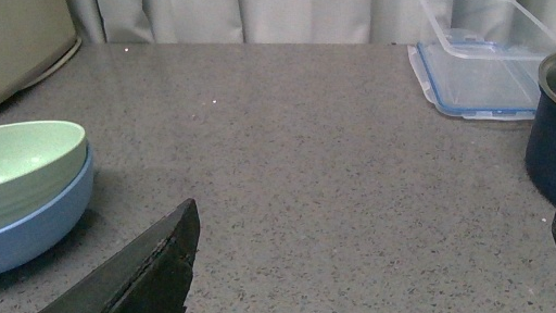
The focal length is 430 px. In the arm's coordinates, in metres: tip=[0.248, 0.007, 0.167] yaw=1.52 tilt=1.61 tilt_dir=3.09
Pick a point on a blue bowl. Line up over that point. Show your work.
Blue bowl: pixel (19, 242)
Spot straight below the gripper: below the image
Gap right in the image ≈ -0.212 m
Gap up in the image ≈ 0.123 m
Image right, in the arm's axes = (cos(yaw), sin(yaw)) = (cos(1.52), sin(1.52)) = (0.051, 0.999)
Image up, in the arm's axes = (-sin(yaw), cos(yaw)) = (-0.999, 0.051)
Move = gap right × image right + gap up × image up = -0.212 × (0.051, 0.999) + 0.123 × (-0.999, 0.051) = (-0.134, -0.206) m
Goal = tip + move = (0.248, 0.007) + (-0.134, -0.206) = (0.114, -0.199) m
Distance to move = √((-0.134)² + (-0.206)²) = 0.246 m
Lined up before moving (within 0.02 m)? 0.246 ≥ 0.02, so no
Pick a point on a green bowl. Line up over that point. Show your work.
Green bowl: pixel (28, 180)
Spot straight below the gripper: below the image
Gap right in the image ≈ -0.202 m
Gap up in the image ≈ 0.140 m
Image right, in the arm's axes = (cos(yaw), sin(yaw)) = (cos(1.52), sin(1.52)) = (0.051, 0.999)
Image up, in the arm's axes = (-sin(yaw), cos(yaw)) = (-0.999, 0.051)
Move = gap right × image right + gap up × image up = -0.202 × (0.051, 0.999) + 0.140 × (-0.999, 0.051) = (-0.150, -0.195) m
Goal = tip + move = (0.248, 0.007) + (-0.150, -0.195) = (0.098, -0.188) m
Distance to move = √((-0.150)² + (-0.195)²) = 0.246 m
Lined up before moving (within 0.02 m)? 0.246 ≥ 0.02, so no
